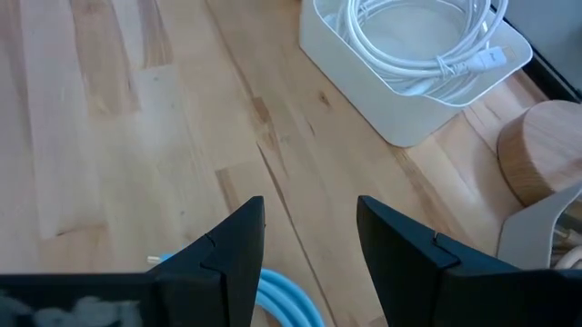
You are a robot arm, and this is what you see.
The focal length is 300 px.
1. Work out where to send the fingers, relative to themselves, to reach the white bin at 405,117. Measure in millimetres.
89 millimeters right / 3 millimeters up / 159 millimeters forward
